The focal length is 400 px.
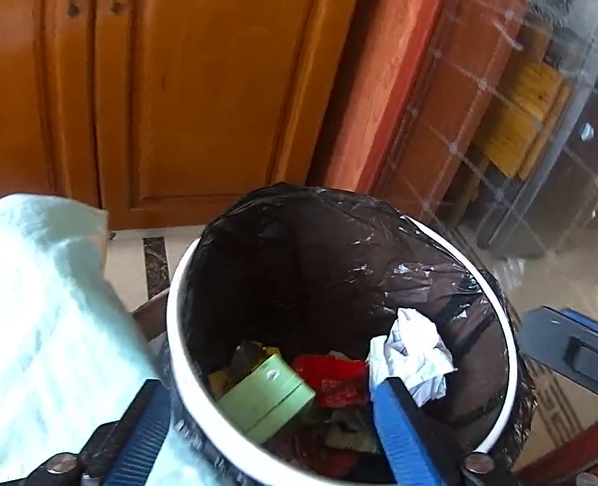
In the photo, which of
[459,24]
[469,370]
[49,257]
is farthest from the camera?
[459,24]

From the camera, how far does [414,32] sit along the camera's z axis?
1.906ft

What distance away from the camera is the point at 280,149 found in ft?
2.750

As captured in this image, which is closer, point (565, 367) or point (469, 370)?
point (565, 367)

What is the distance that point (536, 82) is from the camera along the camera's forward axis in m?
0.805

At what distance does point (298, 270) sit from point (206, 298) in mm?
94

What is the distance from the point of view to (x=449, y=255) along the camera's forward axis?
26.9cm

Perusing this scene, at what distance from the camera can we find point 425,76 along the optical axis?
0.601 m

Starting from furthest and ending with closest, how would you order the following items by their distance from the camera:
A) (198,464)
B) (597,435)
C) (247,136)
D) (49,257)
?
(247,136) → (597,435) → (49,257) → (198,464)

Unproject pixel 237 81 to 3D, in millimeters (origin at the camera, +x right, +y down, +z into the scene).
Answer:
(-109, -298, 696)

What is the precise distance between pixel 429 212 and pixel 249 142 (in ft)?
1.265

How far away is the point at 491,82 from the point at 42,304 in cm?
58.5

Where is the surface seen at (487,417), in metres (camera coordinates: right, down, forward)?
(0.109, 0.095, 0.195)

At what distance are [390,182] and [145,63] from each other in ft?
1.578

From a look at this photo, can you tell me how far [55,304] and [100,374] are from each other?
0.177ft

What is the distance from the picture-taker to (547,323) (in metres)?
0.128

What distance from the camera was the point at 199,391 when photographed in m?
0.157

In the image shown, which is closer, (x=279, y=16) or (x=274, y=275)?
(x=274, y=275)

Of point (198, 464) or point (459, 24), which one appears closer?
point (198, 464)

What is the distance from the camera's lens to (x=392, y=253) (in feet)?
0.942

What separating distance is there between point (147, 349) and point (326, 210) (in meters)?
0.142

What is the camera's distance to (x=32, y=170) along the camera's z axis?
2.120ft

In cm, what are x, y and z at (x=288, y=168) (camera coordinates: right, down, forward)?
(-2.1, -16.3, 87.7)
